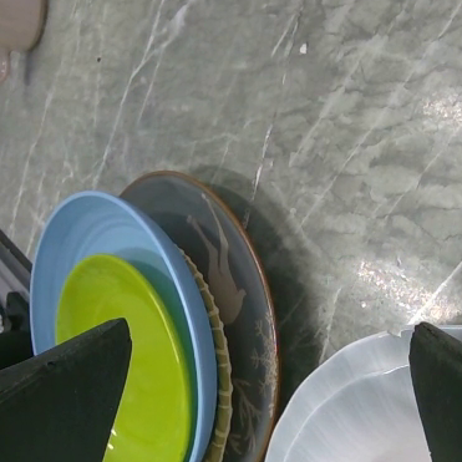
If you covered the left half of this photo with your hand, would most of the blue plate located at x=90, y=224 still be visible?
no

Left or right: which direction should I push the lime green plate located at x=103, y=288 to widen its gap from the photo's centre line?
left

